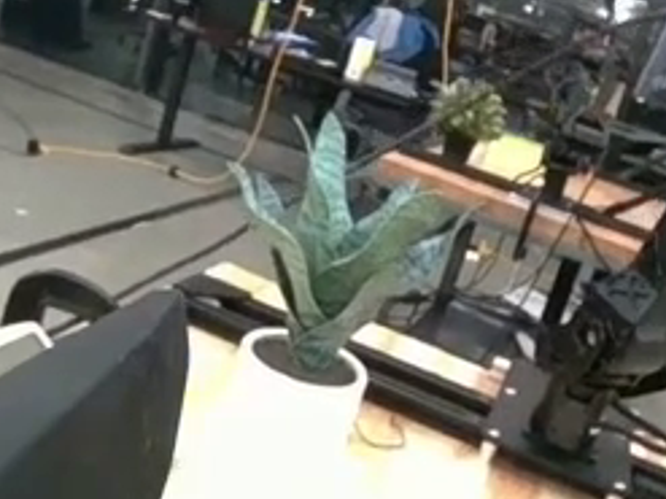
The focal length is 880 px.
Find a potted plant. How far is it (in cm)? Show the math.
Pixel: (470, 111)
Endpoints: (445, 87), (485, 142)
Size in the image = sqrt((485 - 445)**2 + (142 - 87)**2) = 68 px
Actual size ~ 19.4 cm
Distance = focal length * actual size / size in the image = 880 * 19.4 / 68 = 251.1 cm
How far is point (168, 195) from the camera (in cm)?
463.2
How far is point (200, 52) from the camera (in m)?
5.043
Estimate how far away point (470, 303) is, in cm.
338.9
